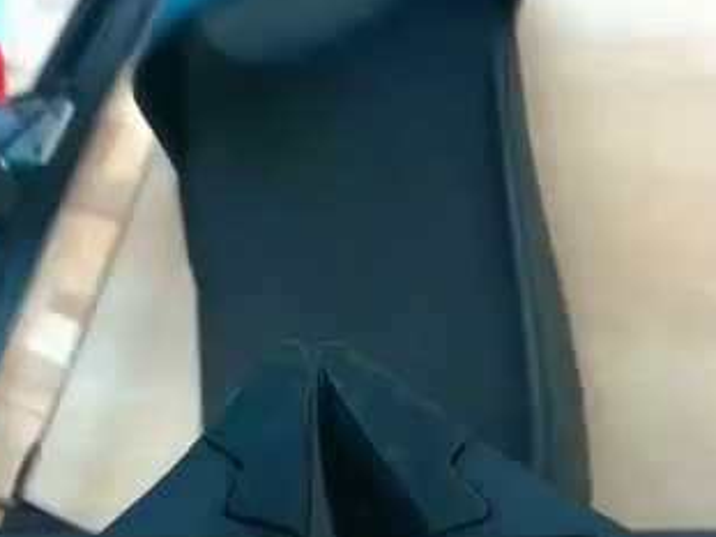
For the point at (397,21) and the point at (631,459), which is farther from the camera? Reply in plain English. The point at (397,21) is the farther one.
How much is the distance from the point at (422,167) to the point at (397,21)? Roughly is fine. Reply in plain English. I get 4 centimetres.
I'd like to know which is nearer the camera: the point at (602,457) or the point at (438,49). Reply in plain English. It's the point at (602,457).
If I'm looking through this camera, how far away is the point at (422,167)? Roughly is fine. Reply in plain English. Estimated at 19 centimetres.
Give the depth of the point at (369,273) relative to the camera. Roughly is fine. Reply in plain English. It's 18 centimetres away.
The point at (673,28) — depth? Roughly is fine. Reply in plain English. 20 centimetres.
